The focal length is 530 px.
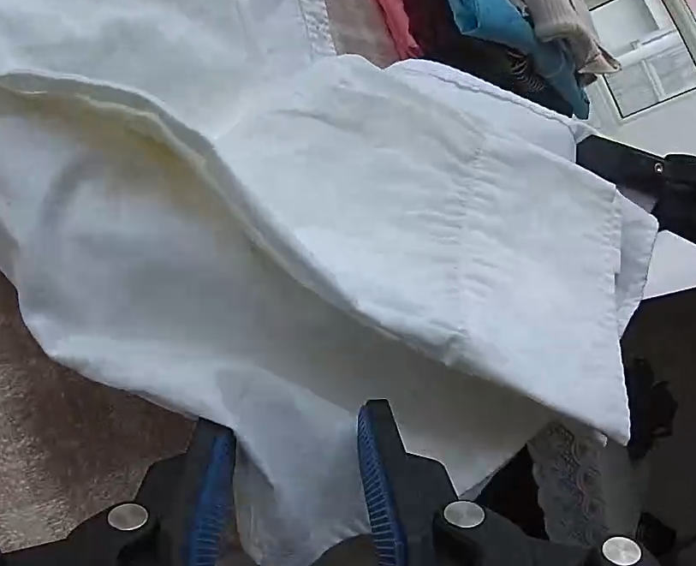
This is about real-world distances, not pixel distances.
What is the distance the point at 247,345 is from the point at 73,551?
0.073 meters

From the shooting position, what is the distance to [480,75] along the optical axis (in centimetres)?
37.6

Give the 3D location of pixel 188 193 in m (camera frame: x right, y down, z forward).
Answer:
(-0.041, -0.023, 0.132)

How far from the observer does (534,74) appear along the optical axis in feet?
1.290

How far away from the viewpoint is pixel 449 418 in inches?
5.49

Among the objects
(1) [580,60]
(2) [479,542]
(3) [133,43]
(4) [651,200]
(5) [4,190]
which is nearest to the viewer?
(2) [479,542]

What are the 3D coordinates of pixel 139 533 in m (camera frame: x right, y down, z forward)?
(-0.031, 0.039, 0.070)

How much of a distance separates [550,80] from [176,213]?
1.251ft

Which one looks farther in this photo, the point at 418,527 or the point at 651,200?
the point at 651,200

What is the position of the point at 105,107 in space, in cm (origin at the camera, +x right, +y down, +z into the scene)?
(-6.4, -4.7, 12.4)

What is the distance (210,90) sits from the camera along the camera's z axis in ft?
0.650

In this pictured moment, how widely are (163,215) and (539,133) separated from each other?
178mm

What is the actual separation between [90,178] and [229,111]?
8.9cm

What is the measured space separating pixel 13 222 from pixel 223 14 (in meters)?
0.150

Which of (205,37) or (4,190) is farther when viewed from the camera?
(205,37)

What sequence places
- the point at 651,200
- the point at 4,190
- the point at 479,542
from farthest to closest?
the point at 651,200, the point at 4,190, the point at 479,542

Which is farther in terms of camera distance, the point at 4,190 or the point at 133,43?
the point at 133,43

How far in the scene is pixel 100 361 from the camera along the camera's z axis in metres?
0.118

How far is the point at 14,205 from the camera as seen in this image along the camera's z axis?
0.118 metres

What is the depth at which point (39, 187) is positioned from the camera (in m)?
0.121

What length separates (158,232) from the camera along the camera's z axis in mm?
129

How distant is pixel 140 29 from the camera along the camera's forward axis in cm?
18.0

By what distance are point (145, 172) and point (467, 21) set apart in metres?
0.276
